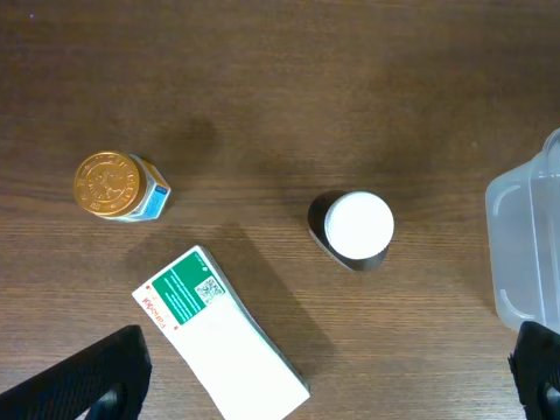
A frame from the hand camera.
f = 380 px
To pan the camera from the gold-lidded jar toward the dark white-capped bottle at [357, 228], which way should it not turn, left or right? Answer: left
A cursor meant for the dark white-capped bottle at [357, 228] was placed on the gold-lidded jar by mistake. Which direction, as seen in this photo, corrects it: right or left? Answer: right
